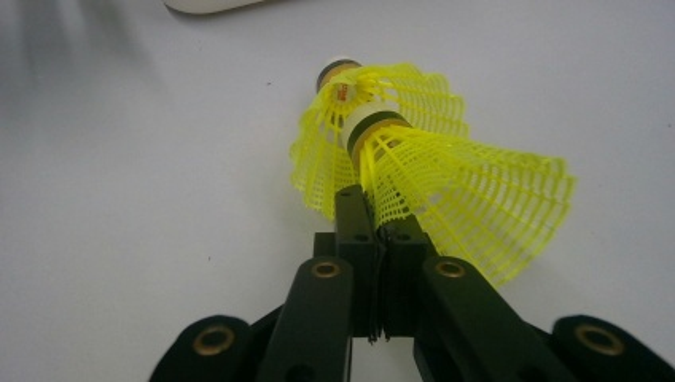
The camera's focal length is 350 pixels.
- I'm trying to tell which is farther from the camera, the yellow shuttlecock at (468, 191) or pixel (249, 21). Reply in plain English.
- Pixel (249, 21) sits farther back.
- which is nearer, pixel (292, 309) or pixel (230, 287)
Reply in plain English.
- Pixel (292, 309), I think.
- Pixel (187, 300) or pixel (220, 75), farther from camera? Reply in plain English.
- Probably pixel (220, 75).
